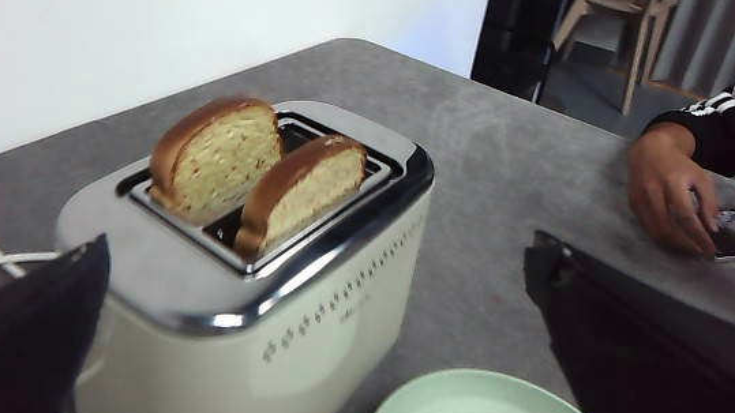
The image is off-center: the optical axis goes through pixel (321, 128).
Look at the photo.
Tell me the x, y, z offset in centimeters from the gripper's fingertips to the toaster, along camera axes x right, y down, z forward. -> -4.9, 8.7, 18.2
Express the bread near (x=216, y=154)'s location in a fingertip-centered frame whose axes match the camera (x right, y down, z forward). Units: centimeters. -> -6.8, -1.0, 27.0
